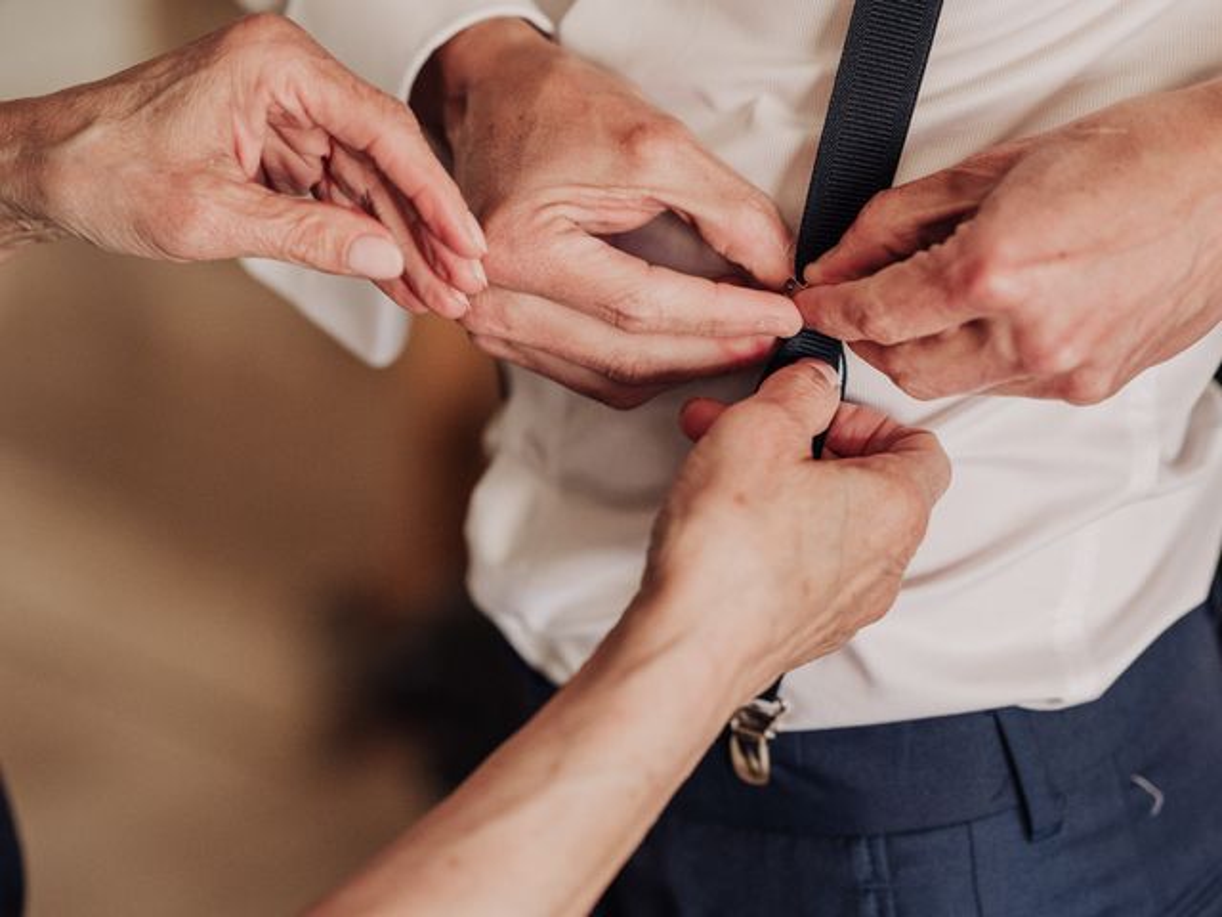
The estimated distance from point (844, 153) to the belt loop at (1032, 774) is 0.25 m.
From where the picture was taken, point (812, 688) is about 0.77 m away.
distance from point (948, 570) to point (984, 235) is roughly 0.17 m
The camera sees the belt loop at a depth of 0.78 m.
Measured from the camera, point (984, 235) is 0.64 m away.
